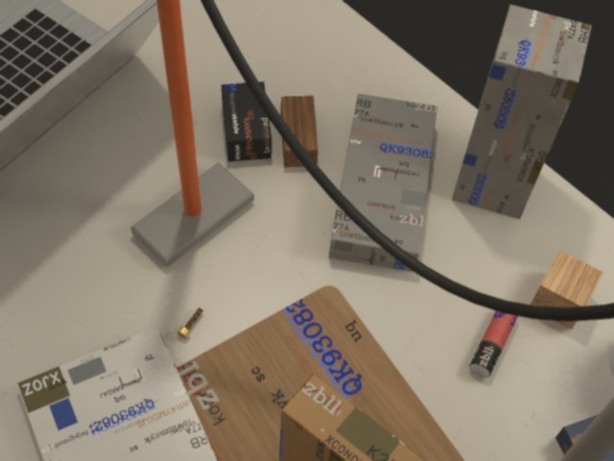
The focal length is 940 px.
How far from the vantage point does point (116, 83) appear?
1030 mm

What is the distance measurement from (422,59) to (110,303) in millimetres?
1385

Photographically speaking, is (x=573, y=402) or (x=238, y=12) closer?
(x=573, y=402)

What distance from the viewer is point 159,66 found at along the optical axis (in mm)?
1044

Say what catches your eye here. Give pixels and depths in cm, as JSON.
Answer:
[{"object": "bolt", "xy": [191, 322], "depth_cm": 87.2}]

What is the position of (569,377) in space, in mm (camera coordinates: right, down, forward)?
(242, 136, 865)

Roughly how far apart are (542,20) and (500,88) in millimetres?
69

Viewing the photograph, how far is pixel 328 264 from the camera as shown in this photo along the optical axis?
3.015 feet

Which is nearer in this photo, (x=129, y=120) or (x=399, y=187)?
(x=399, y=187)

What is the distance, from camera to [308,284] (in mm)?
906

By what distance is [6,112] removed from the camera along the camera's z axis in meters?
0.986

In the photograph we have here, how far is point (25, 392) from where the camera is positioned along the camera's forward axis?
82.4 cm

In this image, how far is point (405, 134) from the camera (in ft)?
3.156

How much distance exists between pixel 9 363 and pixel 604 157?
58.14 inches

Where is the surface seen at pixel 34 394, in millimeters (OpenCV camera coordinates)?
(-239, 143, 823)

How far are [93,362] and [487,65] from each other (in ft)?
4.885

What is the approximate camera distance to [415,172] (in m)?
0.938

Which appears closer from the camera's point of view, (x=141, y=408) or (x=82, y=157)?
(x=141, y=408)
